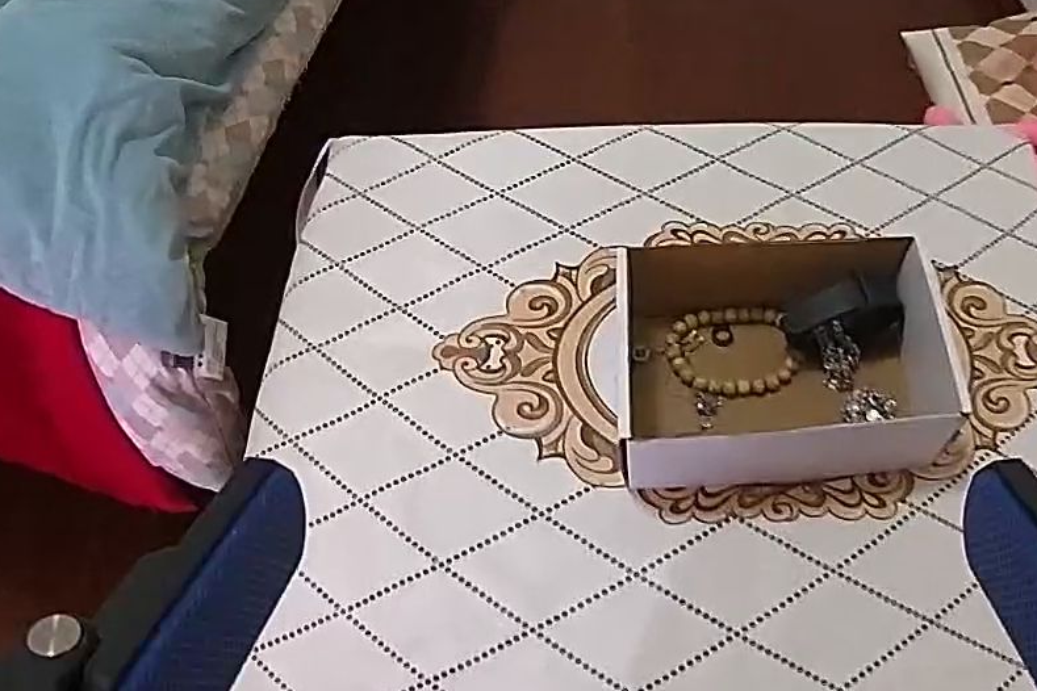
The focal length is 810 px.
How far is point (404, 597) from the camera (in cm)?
39.7
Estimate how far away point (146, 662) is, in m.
0.06
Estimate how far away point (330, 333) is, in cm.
50.8
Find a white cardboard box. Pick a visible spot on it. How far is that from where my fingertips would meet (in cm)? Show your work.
Where the fingertips would meet: at (628, 439), depth ≈ 13.1 cm
White cardboard box: at (663, 281), depth ≈ 48.3 cm
Forward = object depth - fingertip depth = 48.3 - 13.1 = 35.2 cm
Right of the fingertips ≈ 2.0 cm
Down from the fingertips ≈ -0.3 cm
Total distance = √(forward² + right² + down²) = √(35.2² + 2.0² + (-0.3)²) = 35.3 cm
